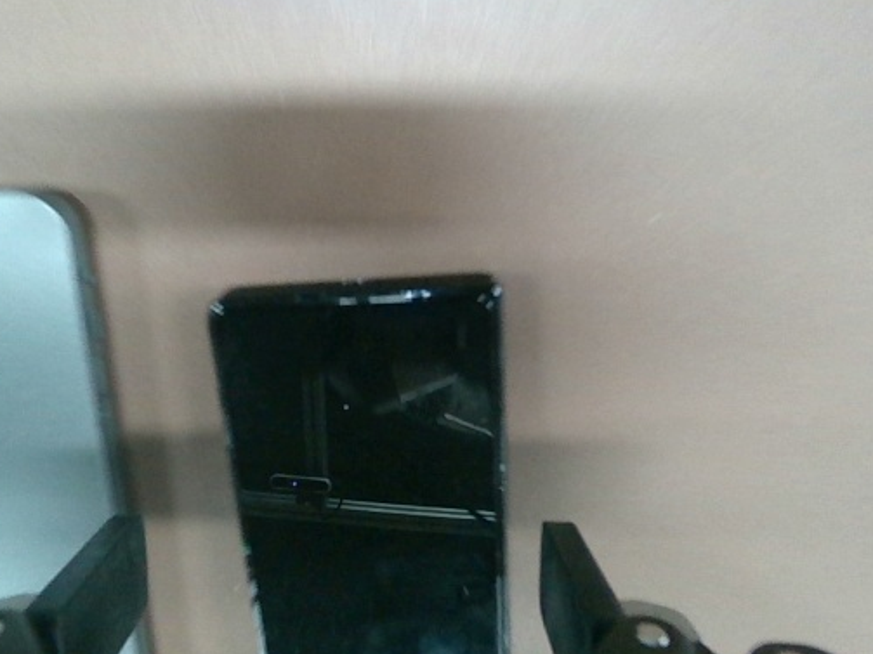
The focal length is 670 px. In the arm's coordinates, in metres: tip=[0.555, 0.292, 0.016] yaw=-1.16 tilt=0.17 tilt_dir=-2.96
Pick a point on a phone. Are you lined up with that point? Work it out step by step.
Phone: at (365, 465)
Where the gripper would land: (352, 526)
Error right in the picture ~ 0.004 m
Error up in the picture ~ 0.018 m
Picture right, in the arm's axes = (cos(yaw), sin(yaw)) = (cos(-1.16), sin(-1.16)) = (0.399, -0.917)
Picture up, in the arm's axes = (-sin(yaw), cos(yaw)) = (0.917, 0.399)
Move = error right * picture right + error up * picture up = 0.004 * (0.399, -0.917) + 0.018 * (0.917, 0.399) = (0.018, 0.004) m
New position = tip + move = (0.555, 0.292) + (0.018, 0.004) = (0.573, 0.296) m
Distance to move = sqrt(0.018**2 + 0.004**2) = 0.018 m
Lined up (within 0.02 m)? 0.018 < 0.02, so yes
